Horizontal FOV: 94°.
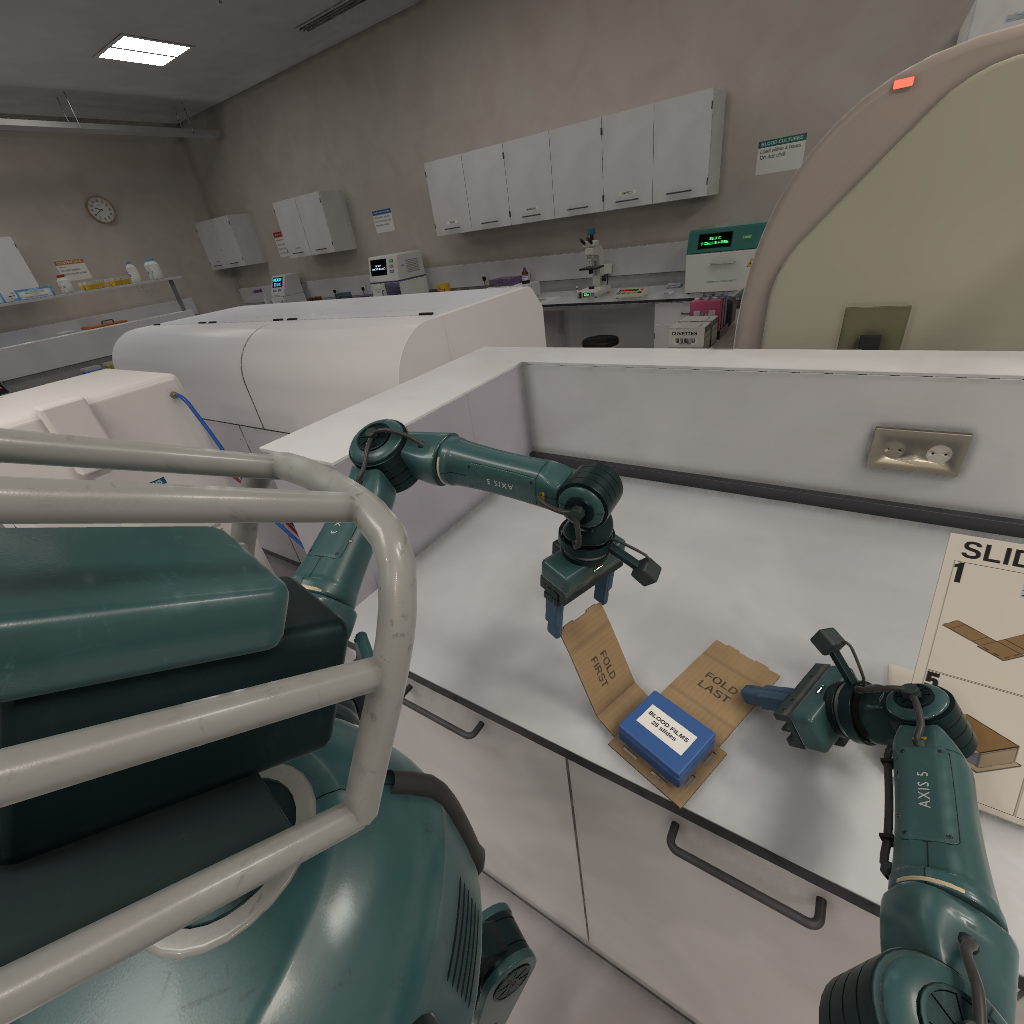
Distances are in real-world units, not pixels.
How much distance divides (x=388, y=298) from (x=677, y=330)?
4.845 feet

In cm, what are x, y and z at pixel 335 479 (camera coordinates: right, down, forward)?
(-8.9, -1.6, 24.1)

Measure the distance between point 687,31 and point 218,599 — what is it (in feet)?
15.814

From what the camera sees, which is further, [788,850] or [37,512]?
[788,850]

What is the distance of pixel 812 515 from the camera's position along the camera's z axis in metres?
1.053

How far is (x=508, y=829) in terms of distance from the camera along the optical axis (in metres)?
1.013

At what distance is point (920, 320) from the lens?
103.7 centimetres

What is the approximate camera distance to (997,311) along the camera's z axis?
96.8 cm

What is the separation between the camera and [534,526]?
116.1cm

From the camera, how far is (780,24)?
3087 mm

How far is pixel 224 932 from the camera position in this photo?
24.6cm

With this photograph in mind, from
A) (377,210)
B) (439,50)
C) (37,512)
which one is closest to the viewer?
(37,512)

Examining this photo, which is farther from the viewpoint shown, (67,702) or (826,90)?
(826,90)

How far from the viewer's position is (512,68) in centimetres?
402.4

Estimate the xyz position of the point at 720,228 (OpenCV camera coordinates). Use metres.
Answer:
(1.465, -1.991, 3.352)

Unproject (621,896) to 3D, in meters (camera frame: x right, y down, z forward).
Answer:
(0.200, 0.701, 0.870)

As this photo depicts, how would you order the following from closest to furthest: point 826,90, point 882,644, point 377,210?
point 882,644 → point 826,90 → point 377,210

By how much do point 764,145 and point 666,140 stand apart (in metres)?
0.700

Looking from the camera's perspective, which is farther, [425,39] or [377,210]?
[377,210]

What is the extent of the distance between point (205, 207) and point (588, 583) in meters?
9.012

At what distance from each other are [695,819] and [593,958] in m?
0.907

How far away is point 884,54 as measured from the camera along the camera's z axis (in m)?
2.919

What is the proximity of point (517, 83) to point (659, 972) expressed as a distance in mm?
5527
